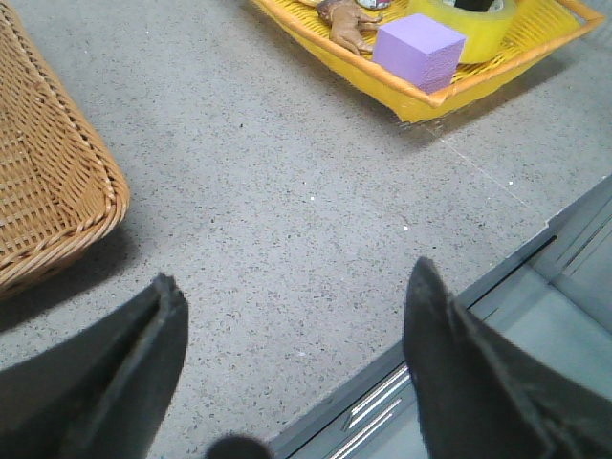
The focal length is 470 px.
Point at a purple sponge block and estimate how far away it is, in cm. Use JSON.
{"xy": [420, 50], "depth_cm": 41.3}
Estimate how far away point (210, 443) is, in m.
0.268
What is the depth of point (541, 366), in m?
0.078
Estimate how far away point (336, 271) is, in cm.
34.9
